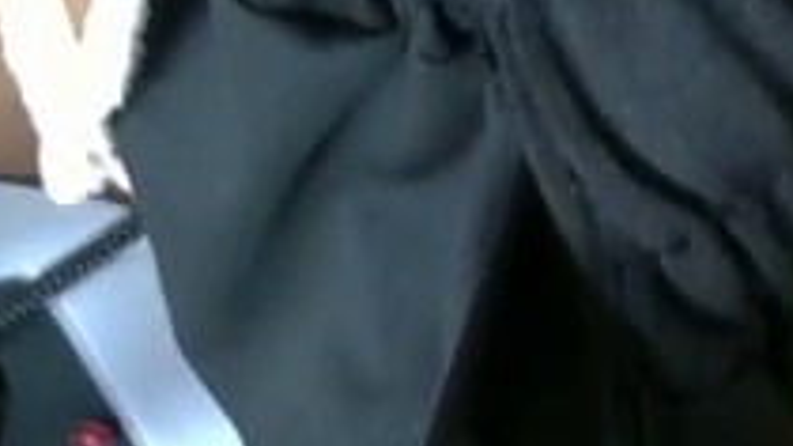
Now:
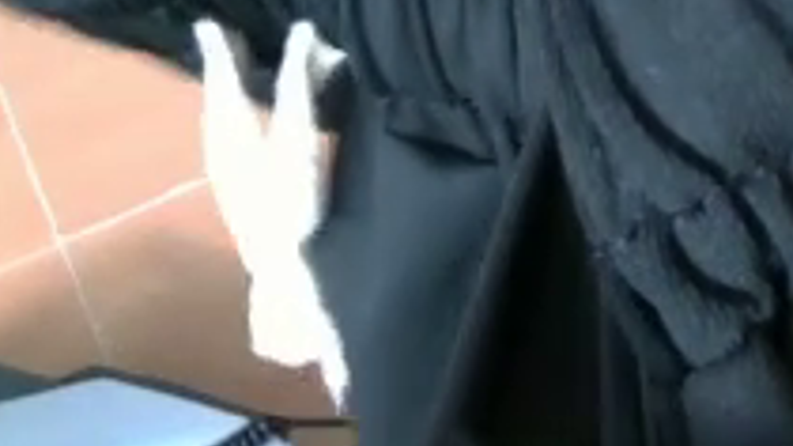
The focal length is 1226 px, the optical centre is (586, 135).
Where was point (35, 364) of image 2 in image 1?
out of view
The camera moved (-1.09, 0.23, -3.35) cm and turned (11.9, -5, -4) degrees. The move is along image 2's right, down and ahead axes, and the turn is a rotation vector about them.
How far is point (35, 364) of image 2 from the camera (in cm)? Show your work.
In image 1: out of view, so can't triangulate
Estimated depth ~ 120.0 cm
